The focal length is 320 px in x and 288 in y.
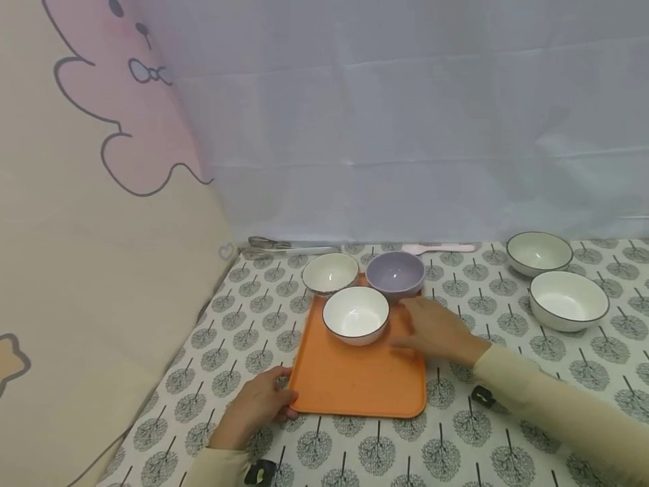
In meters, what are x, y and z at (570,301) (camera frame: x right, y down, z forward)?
(0.403, 0.106, 0.485)

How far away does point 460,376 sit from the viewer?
18.64 inches

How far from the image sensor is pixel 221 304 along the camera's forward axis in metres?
0.717

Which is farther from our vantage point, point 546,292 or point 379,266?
point 379,266

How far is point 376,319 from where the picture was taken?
589 millimetres

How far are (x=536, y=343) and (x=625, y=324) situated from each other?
0.485 ft

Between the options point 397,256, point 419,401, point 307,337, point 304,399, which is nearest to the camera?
point 419,401

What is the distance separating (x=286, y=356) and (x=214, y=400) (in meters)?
0.130

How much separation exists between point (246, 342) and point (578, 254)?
26.65 inches

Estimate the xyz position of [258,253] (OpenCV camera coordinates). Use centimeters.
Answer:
(-15.7, 2.8, 81.1)

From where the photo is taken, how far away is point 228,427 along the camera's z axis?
1.340 ft

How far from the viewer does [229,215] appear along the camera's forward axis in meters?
0.810

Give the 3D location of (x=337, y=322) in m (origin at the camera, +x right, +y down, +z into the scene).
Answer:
(0.025, 0.160, 0.592)

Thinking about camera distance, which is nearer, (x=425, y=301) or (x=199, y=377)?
(x=425, y=301)

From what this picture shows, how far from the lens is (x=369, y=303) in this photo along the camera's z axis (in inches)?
23.19

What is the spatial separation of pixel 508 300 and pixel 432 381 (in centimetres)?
22.0

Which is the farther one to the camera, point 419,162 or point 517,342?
point 419,162

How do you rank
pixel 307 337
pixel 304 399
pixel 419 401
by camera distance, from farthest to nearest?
pixel 307 337 > pixel 304 399 > pixel 419 401

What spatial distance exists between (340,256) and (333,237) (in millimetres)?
103

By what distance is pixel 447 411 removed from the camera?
1.452 feet

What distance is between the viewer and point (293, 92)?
1.976 ft

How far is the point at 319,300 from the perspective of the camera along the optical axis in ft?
2.102

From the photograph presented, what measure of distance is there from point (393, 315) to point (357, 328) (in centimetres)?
7.3
